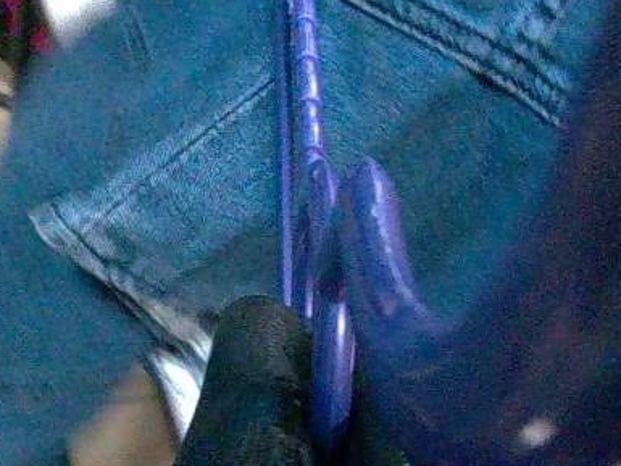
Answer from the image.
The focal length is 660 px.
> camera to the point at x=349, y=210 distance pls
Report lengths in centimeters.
about 7.6 cm
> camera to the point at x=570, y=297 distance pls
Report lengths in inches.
about 2.3 in
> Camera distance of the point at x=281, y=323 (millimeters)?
about 80 mm
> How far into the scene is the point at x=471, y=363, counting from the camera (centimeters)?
about 6.4 cm
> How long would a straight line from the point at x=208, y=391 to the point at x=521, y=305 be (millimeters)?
about 33 mm
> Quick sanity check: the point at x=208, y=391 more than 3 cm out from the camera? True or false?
true
